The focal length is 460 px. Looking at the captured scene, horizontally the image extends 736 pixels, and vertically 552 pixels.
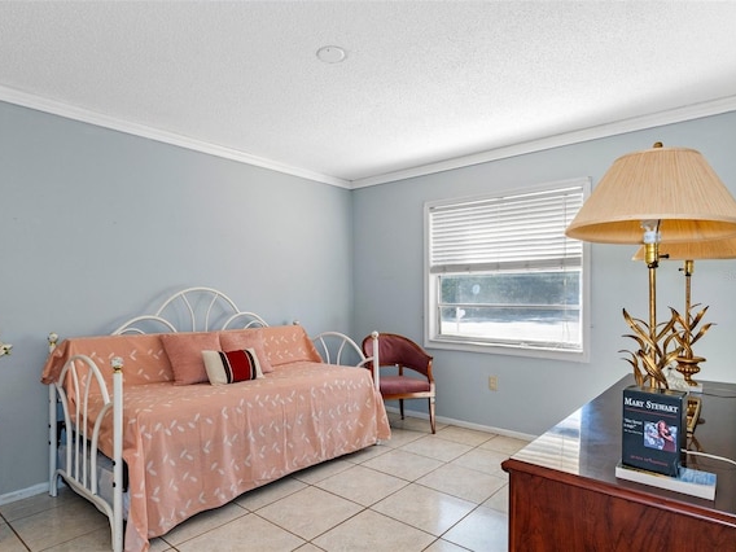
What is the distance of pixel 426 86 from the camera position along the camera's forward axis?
8.68 feet

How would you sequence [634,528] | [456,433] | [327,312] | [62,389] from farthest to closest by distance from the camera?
[327,312] > [456,433] > [62,389] > [634,528]

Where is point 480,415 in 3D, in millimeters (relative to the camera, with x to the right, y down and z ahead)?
(962, 1198, 3961)

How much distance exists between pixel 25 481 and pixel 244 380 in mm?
1364

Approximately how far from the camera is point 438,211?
4286mm

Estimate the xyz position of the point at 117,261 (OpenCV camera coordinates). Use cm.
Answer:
(-171, -10, 307)

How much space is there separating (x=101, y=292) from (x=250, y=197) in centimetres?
144

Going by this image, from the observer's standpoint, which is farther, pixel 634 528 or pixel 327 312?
pixel 327 312

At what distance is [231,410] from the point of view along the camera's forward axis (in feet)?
8.41

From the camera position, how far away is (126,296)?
3108 mm

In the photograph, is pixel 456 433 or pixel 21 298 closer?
pixel 21 298

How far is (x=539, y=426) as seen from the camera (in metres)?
3.65

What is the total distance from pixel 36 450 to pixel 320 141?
110 inches

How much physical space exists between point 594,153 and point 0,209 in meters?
3.90

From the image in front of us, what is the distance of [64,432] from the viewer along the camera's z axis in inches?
106

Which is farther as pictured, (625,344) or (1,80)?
(625,344)

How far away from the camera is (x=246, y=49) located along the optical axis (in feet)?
7.25

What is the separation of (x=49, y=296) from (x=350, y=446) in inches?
86.8

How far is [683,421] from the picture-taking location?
103 centimetres

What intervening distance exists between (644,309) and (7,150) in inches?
164

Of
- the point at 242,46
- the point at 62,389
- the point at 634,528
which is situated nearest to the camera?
the point at 634,528

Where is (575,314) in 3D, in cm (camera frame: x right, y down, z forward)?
(159, 29, 355)

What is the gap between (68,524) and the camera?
7.71 feet
